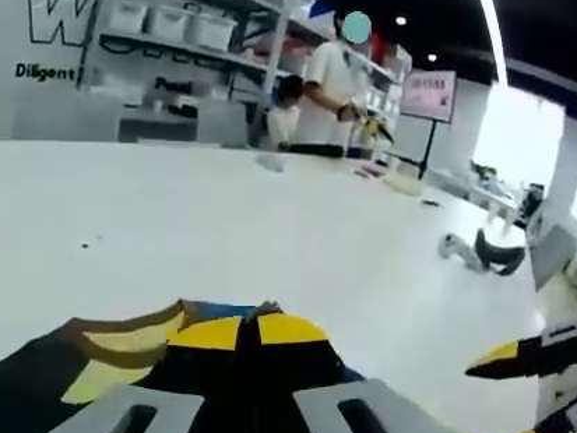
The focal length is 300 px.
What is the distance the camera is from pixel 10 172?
1.620 ft

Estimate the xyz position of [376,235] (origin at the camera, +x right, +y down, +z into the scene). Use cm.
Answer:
(22.9, 5.2, 74.6)

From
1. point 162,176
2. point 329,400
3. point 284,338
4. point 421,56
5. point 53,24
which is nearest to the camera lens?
point 329,400

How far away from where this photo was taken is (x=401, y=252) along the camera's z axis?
675mm

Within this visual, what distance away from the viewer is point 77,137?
910mm

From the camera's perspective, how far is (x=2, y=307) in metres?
0.204

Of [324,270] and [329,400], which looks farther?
[324,270]

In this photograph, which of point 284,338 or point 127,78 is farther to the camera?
point 127,78

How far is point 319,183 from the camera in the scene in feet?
3.694

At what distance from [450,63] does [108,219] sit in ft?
19.151

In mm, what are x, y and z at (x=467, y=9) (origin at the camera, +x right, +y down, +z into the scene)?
(2632, -2648, 2761)

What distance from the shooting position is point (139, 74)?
2152 mm

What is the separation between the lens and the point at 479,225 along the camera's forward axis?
1.137m

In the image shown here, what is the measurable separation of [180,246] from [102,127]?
844mm

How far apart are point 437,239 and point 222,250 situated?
0.662 m

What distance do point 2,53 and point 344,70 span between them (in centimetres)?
252.4

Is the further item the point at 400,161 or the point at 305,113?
the point at 400,161

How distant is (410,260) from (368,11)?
448.2cm

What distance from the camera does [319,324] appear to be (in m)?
0.379

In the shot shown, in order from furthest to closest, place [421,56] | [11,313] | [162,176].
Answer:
[421,56] > [162,176] > [11,313]

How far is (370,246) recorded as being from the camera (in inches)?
26.32

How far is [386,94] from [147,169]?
14.275ft

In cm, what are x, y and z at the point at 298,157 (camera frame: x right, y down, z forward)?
(5.6, -31.8, 158.0)
